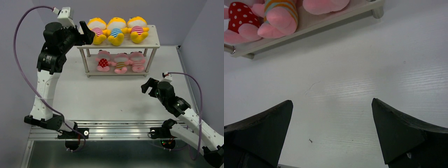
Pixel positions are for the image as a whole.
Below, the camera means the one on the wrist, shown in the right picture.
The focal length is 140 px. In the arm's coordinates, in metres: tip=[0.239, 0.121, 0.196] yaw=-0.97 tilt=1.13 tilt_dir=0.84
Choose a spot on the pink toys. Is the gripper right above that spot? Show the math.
Pink toys: pixel (280, 17)
Going straight down, the gripper lands at: (370, 107)
Error right in the picture ≈ -0.127 m
Error up in the picture ≈ 0.168 m
Picture right, in the arm's axes = (cos(yaw), sin(yaw)) = (cos(-0.97), sin(-0.97)) = (0.565, -0.825)
Picture up, in the arm's axes = (-sin(yaw), cos(yaw)) = (0.825, 0.565)
Move = error right × picture right + error up × picture up = -0.127 × (0.565, -0.825) + 0.168 × (0.825, 0.565) = (0.067, 0.200) m
Target = tip + move = (0.239, 0.121) + (0.067, 0.200) = (0.306, 0.321) m
Length of the move = √(0.067² + 0.200²) = 0.211 m
Lined up (within 0.02 m)? 0.211 ≥ 0.02, so no
